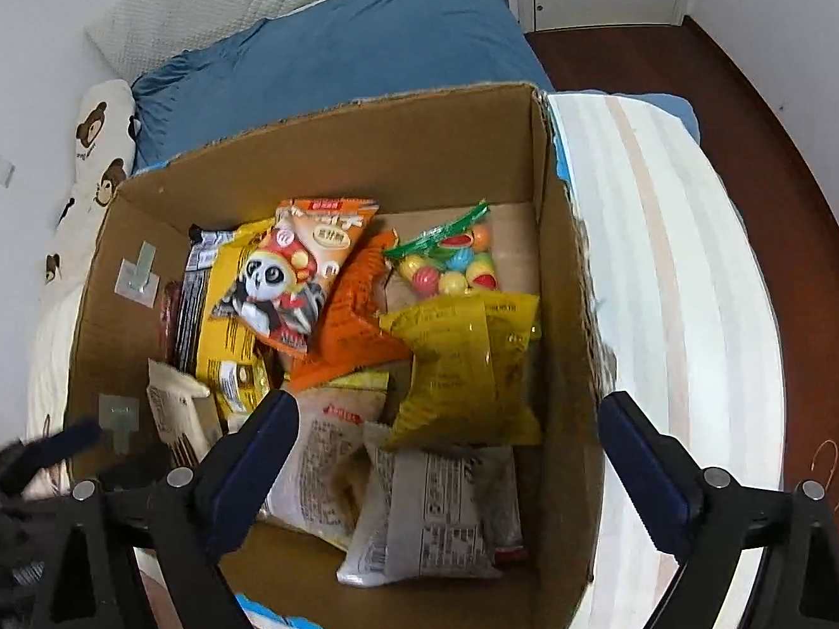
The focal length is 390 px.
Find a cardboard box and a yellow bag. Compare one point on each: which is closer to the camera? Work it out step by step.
Cardboard box: pixel (454, 147), depth ≈ 21.0 cm
Yellow bag: pixel (468, 342), depth ≈ 18.0 cm
Comparison: 18.0 < 21.0
Closer to the camera: yellow bag
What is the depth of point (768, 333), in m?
0.188
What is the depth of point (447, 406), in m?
0.176
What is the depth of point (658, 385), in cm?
20.3
